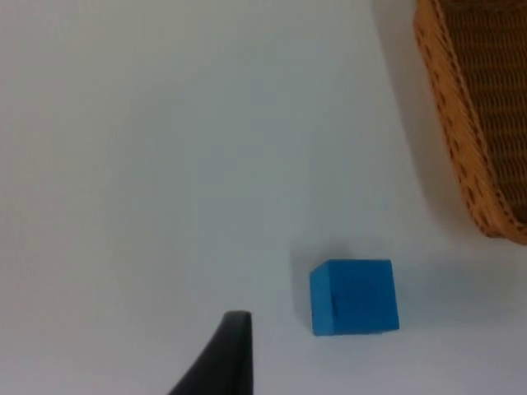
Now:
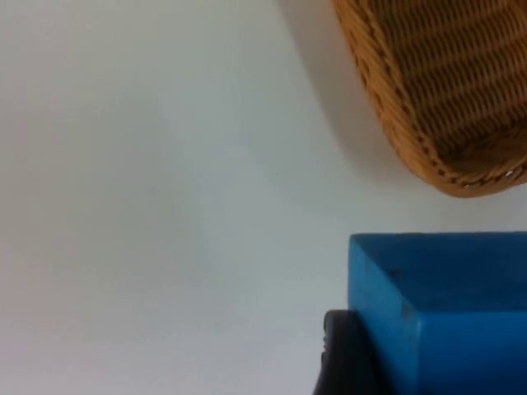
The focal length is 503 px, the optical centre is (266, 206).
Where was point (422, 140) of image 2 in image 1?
[499, 195]
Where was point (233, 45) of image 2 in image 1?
[356, 108]
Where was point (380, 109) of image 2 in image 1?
[463, 175]
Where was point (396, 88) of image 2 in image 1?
[484, 154]
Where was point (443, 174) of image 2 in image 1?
[513, 223]
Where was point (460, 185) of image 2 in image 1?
[526, 235]
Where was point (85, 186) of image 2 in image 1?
[232, 182]
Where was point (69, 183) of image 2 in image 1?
[221, 178]
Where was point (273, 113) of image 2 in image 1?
[378, 162]
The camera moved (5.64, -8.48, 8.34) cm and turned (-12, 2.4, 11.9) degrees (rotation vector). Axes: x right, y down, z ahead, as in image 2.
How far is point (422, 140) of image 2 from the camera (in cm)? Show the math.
Same point in image 1: (499, 195)
Lens distortion: small
Corrected for the turn = (499, 195) rotated by (12, -2.4, -11.9) degrees = (464, 42)
Shift in y = 42 - 140 = -98 px
Pixels from centre = 42 - 206 = -164 px
Depth = (focal length · move down - pixels from centre · move ahead) / shift = (503 · (-8.48) - (-164) · 8.34) / (-98) = (-4265.44 - (-1367.76)) / (-98) = -2897.68 / (-98) = 29.6 cm
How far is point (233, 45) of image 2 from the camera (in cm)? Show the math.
Same point in image 1: (356, 108)
Lens distortion: small
Corrected for the turn = (356, 108) rotated by (12, -2.4, -11.9) degrees = (305, -22)
Shift in x = 305 - 233 = 72 px
Pixels from centre = 305 - 266 = 39 px
Depth = (focal length · move right - pixels from centre · move ahead) / shift = (503 · 5.64 - 39 · 8.34) / 72 = (2836.92 - 325.26) / 72 = 2511.66 / 72 = 34.9 cm
